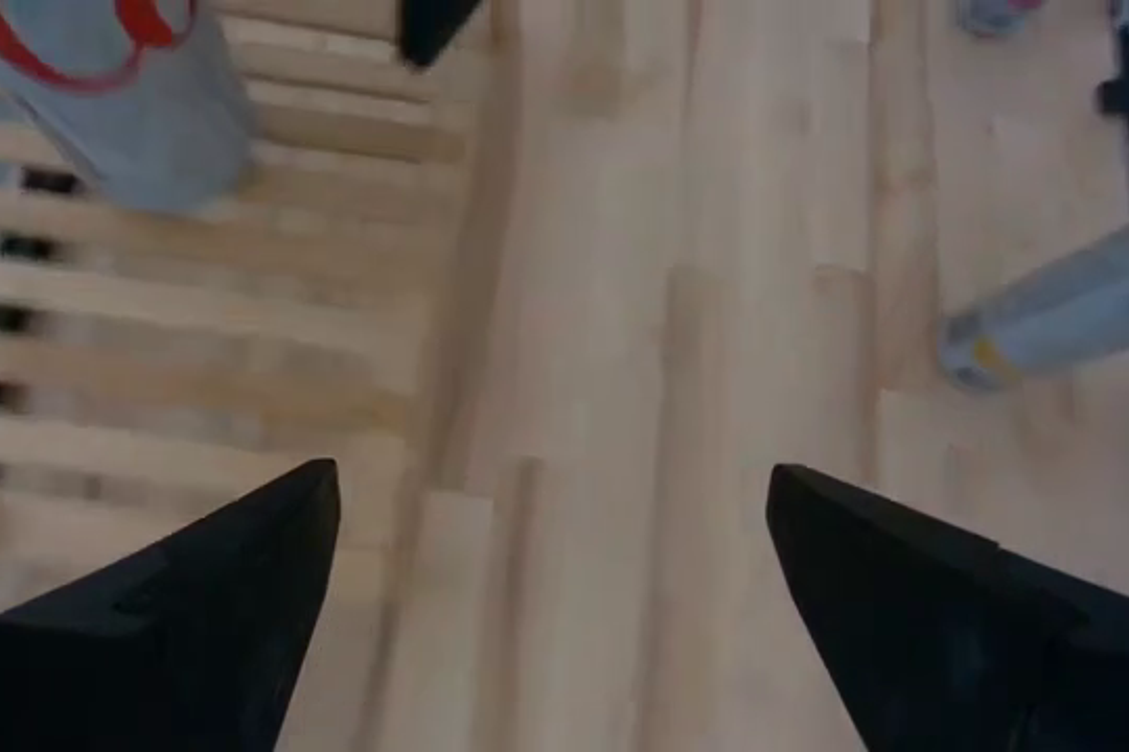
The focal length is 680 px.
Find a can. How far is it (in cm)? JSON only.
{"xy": [1088, 306], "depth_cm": 33.3}
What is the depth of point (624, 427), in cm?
41.2
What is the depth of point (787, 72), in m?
0.49
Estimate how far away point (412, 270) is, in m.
0.25
